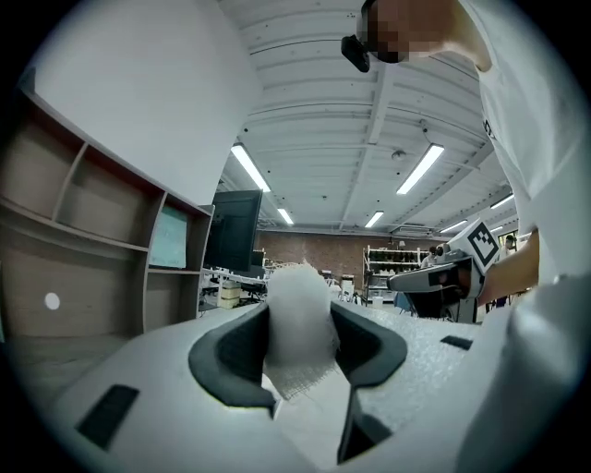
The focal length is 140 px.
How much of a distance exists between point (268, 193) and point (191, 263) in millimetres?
3020

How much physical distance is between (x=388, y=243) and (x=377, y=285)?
173.0 centimetres

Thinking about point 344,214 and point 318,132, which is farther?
point 344,214

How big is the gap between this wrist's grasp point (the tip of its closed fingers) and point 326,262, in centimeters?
515.3

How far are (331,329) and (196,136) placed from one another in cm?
93.1

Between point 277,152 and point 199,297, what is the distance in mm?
2333

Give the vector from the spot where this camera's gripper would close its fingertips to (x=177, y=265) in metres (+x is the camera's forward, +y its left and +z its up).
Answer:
(0.348, 0.485, -0.069)

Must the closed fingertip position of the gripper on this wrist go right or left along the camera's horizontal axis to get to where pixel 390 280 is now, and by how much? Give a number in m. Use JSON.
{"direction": "right", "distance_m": 0.142}

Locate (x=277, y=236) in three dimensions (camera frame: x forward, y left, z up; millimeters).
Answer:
(5476, 722, -62)

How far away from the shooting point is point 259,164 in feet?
8.198

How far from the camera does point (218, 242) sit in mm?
1112

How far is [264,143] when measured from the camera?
1985 mm

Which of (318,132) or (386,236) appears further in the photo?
(386,236)

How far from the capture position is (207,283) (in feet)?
11.579

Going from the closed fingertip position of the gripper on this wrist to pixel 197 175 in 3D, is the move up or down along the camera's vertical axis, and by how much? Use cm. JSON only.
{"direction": "up", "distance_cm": 37.1}

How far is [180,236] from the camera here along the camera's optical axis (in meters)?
0.505

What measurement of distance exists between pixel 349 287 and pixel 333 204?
280.7 centimetres

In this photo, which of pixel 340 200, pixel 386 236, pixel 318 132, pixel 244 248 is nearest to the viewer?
pixel 244 248

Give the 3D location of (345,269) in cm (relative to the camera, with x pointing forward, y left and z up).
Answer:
(488.5, -184.6, -125.2)

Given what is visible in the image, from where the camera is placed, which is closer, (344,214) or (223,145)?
(223,145)

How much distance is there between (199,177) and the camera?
63.6 centimetres

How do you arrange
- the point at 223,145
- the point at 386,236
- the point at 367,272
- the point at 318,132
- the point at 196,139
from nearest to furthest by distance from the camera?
the point at 196,139 < the point at 223,145 < the point at 318,132 < the point at 367,272 < the point at 386,236

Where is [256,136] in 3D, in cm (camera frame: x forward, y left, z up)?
(183.7, 60.7, 153.0)

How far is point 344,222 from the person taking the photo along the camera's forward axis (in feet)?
15.481

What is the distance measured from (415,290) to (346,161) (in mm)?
2528

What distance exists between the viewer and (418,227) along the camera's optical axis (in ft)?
13.038

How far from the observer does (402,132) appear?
134.2 centimetres
